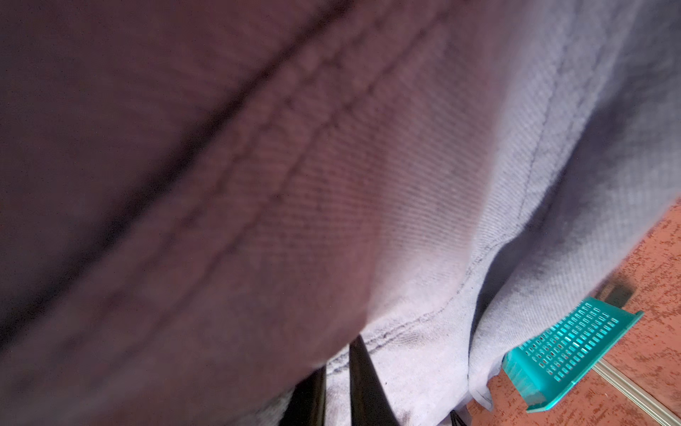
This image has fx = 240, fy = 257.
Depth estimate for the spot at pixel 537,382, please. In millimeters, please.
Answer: 475 millimeters.
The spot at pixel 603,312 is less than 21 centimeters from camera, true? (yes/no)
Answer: No.
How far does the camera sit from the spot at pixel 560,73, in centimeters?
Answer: 6.2 centimeters.
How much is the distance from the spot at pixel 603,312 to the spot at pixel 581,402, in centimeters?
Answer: 43.3 centimeters.
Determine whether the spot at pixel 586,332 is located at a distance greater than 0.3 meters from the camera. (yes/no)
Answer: Yes.
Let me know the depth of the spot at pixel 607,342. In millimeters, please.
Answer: 451 millimeters.
